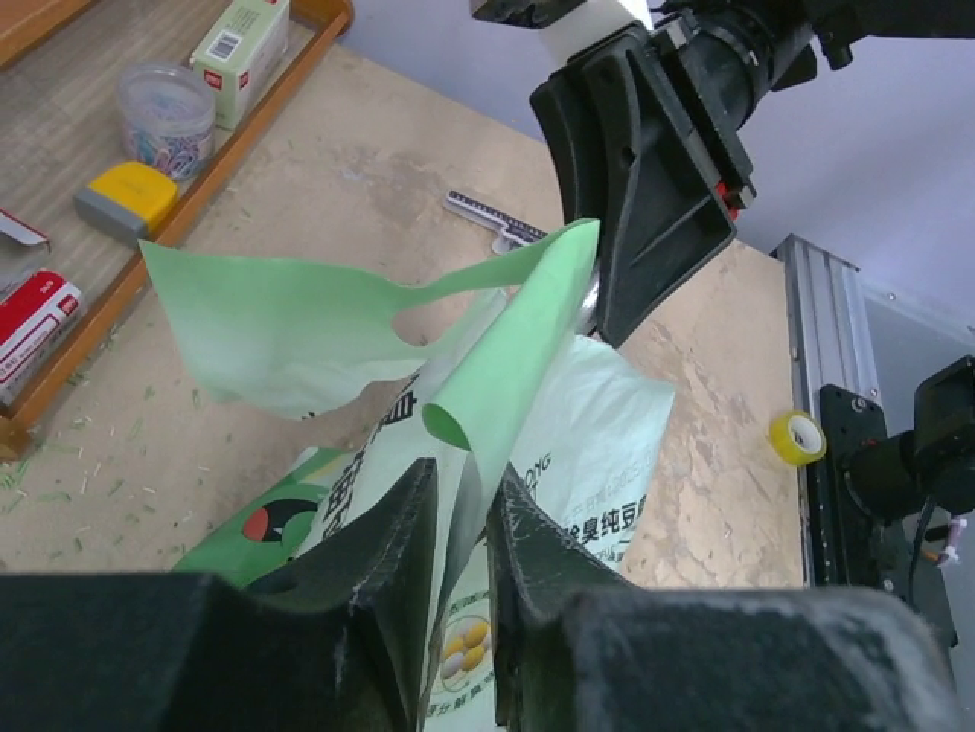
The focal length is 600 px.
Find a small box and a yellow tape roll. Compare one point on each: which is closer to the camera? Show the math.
Small box: at (241, 49), depth ≈ 43.6 cm
Yellow tape roll: at (797, 438), depth ≈ 53.3 cm
Compare the depths: 43.6 < 53.3
Answer: small box
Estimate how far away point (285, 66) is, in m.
0.517
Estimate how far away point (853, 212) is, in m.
0.640
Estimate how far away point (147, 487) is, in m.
0.330
